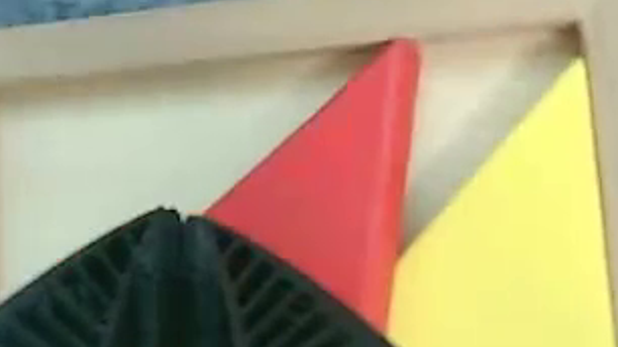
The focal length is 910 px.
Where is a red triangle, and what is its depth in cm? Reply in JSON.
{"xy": [320, 200], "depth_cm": 13.9}
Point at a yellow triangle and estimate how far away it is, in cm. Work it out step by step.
Position in the image: (503, 311)
Edges: (391, 327), (610, 304)
Size in pixels = sqrt((610 - 391)^2 + (327 - 304)^2) = 220 px
Actual size ≈ 3.2 cm
Depth = focal length * actual size / size in pixels = 910 * 3.2 / 220 = 13.2 cm
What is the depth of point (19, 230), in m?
0.164
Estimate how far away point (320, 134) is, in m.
0.141
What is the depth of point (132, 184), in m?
0.159
